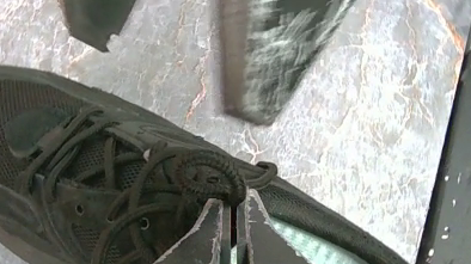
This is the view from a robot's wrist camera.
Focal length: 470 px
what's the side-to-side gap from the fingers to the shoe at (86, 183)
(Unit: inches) Left by 2.4 in
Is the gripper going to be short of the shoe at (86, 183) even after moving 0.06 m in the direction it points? Nope
